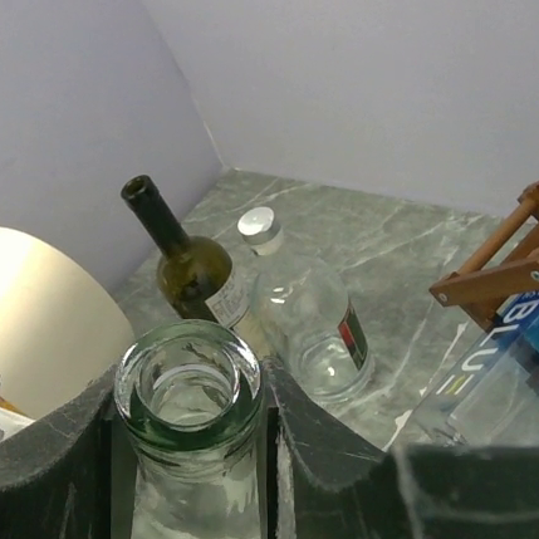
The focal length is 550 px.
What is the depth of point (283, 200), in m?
0.844
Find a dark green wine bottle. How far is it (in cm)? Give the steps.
Pixel: (204, 289)
Edge pixels: (129, 181), (233, 327)
Size in the image = sqrt((233 - 129)**2 + (327 - 181)**2) = 179 px
Actual size ~ 16.9 cm
Depth = focal length * actual size / size in the image = 550 * 16.9 / 179 = 51.9 cm
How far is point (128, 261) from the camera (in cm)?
91.1
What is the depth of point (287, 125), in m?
0.793
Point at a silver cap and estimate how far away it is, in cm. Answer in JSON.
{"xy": [259, 226], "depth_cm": 44.6}
